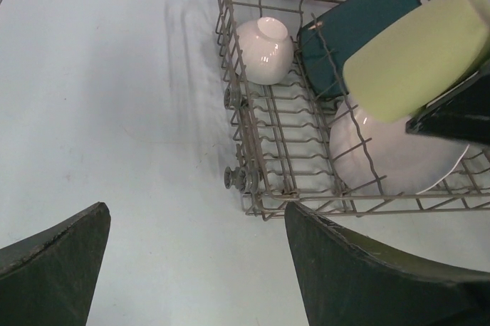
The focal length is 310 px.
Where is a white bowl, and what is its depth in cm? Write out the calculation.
Pixel: (265, 40)
Endpoints: (260, 19), (275, 83)
Span in pixels = sqrt((275 - 260)**2 + (83 - 19)**2) = 66 px
Actual span ~ 10.3 cm
Depth = focal length * actual span / span in pixels = 310 * 10.3 / 66 = 48.4 cm
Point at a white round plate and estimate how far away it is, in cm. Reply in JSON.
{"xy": [416, 159], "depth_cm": 37.6}
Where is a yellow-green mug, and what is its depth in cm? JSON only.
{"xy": [431, 49], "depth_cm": 24.2}
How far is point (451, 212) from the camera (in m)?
0.475
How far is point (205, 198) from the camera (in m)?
0.418
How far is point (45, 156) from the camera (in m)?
0.408
